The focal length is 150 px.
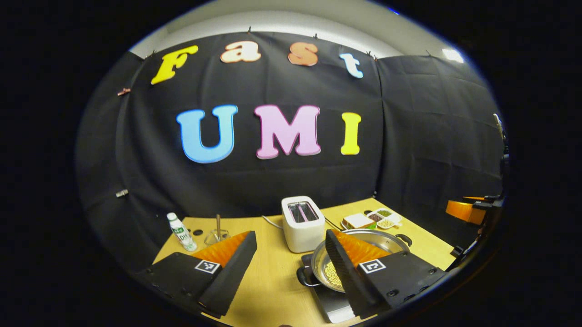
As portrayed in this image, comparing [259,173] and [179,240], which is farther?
[259,173]

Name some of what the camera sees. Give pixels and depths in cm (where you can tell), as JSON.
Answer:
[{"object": "round wooden table", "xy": [272, 282]}, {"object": "steel pot", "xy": [387, 240]}, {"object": "wire holder", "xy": [217, 235]}, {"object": "white toaster", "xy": [301, 222], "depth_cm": 43.3}, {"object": "small bottle", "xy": [183, 232], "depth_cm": 37.7}]

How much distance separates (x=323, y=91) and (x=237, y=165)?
71.3 centimetres

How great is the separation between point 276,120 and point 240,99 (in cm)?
24.1

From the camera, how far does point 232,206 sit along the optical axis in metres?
0.753

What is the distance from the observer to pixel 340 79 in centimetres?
78.0

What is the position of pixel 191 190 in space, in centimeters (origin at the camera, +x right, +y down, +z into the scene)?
(-55.2, 15.1, 66.3)

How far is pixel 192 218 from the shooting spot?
0.641 metres

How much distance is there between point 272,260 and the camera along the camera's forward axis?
41.9cm

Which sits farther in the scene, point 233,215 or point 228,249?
point 233,215

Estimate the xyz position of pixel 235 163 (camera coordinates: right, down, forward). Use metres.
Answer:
(-0.290, -0.017, 0.725)

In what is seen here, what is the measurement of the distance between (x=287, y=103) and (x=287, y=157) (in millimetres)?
343

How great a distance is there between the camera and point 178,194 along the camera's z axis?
63.7 centimetres

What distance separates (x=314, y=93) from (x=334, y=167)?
52.8 centimetres

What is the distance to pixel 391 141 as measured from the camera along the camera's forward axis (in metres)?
0.908

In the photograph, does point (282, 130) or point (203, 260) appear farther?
point (282, 130)

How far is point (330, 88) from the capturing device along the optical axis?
77.9 centimetres

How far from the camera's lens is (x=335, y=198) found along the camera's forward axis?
91.2 centimetres
